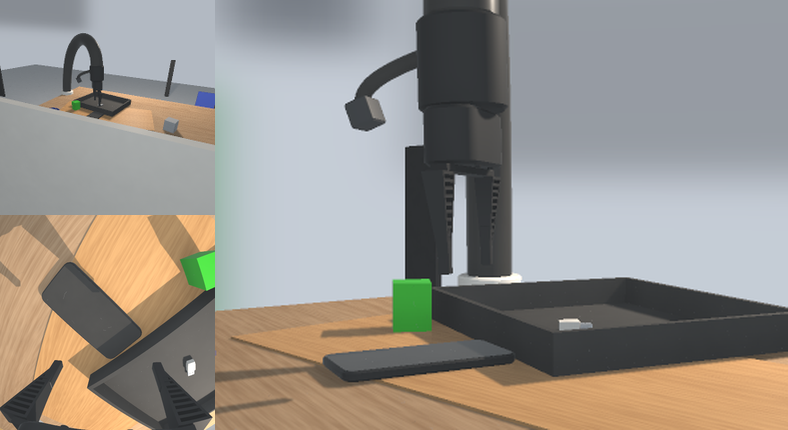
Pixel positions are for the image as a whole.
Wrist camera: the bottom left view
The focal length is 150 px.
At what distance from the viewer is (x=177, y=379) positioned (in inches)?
9.28

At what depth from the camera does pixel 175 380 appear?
23.7cm

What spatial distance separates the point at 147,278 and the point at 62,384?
0.245 meters

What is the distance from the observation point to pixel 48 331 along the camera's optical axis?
223mm

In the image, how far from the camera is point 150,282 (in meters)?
0.182

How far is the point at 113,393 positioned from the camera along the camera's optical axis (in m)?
0.247

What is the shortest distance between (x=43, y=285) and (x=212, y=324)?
265 mm

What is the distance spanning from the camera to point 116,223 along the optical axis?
15.8 cm

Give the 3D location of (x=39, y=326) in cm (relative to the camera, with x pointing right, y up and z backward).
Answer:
(-11.1, -0.6, -22.3)

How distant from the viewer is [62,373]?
0.254 meters

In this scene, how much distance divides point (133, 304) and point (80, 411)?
0.271m

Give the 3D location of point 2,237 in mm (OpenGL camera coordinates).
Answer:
(-175, 138, -172)

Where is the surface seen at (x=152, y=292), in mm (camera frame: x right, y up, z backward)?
(59, 40, -187)

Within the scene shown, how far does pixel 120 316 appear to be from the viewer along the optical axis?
19.5 cm

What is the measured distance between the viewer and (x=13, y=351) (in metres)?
0.251

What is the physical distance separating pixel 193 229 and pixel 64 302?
0.206 metres

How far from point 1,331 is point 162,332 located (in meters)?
0.284
